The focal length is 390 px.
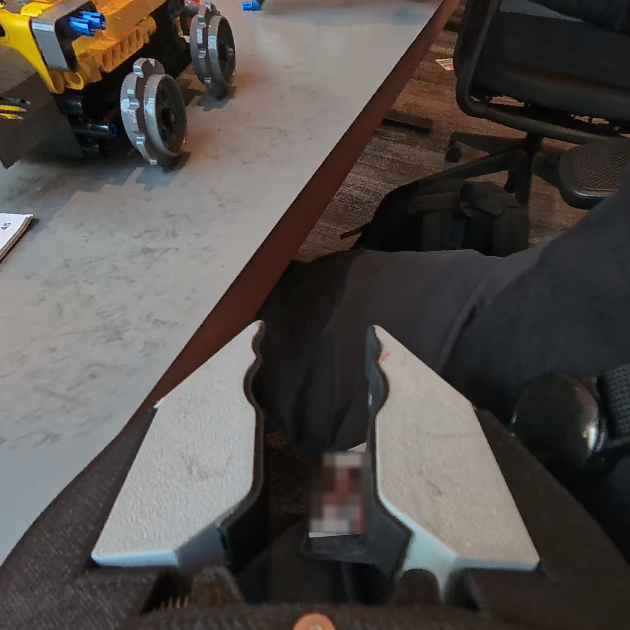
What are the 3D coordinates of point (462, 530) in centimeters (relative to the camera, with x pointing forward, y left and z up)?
(6.2, -2.5, -3.7)

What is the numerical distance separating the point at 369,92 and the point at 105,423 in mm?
249

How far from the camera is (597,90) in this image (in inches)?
37.46

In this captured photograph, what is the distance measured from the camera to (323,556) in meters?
0.11

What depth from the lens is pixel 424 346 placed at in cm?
25.1

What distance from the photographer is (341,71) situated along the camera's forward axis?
11.40 inches

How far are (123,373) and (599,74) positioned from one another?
1195mm

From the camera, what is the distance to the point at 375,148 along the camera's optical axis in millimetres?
1644

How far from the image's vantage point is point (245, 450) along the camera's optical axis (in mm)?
79

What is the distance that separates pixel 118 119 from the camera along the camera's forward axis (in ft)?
0.60

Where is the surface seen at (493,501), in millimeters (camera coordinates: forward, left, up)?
(67, -33, -35)

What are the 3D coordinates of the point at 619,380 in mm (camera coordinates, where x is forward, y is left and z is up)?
(107, -84, -19)

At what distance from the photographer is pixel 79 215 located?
0.17 m

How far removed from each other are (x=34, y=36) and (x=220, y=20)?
10.7 centimetres

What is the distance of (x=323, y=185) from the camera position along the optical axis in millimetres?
218

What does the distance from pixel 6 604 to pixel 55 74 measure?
0.18 meters
